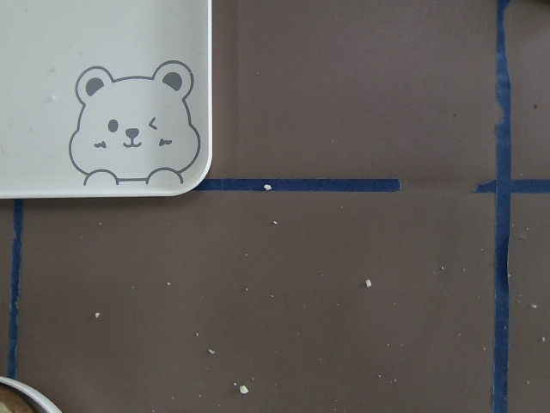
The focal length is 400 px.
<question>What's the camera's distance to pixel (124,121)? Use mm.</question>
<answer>about 332 millimeters</answer>
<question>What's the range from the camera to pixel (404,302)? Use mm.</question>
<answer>about 295 millimeters</answer>
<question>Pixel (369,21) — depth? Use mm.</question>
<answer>about 305 millimeters</answer>
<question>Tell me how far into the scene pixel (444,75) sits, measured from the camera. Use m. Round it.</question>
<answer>about 0.29 meters</answer>
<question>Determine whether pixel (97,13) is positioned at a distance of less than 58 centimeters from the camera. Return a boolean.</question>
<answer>true</answer>
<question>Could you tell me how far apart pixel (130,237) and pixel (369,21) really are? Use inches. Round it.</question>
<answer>about 10 inches</answer>
